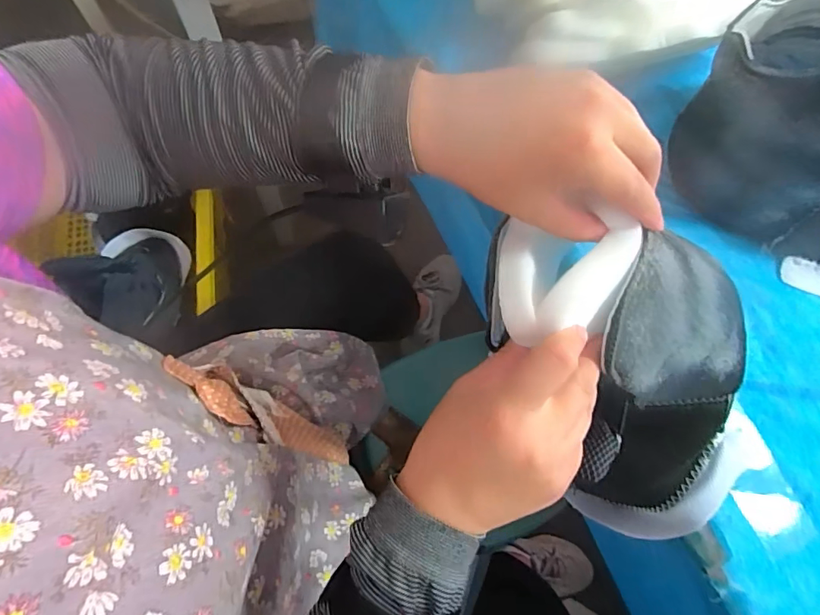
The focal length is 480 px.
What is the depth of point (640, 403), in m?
0.29
